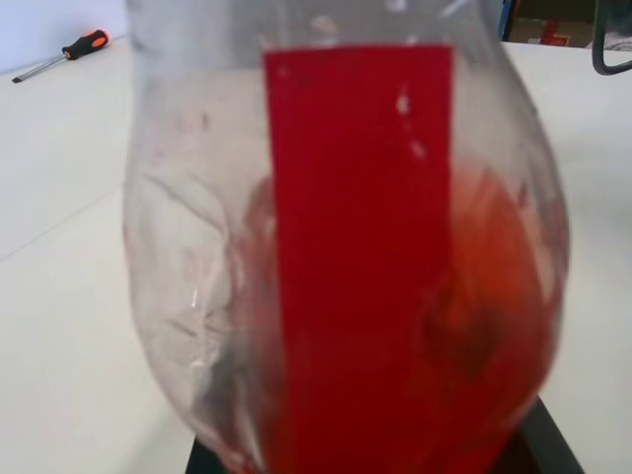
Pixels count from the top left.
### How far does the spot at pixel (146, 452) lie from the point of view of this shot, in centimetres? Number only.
15.2

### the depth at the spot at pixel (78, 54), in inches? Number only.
23.0

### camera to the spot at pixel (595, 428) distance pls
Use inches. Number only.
6.1

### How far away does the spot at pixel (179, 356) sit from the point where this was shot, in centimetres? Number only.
16.7

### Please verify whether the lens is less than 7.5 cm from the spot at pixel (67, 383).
no

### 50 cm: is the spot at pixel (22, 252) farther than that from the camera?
no

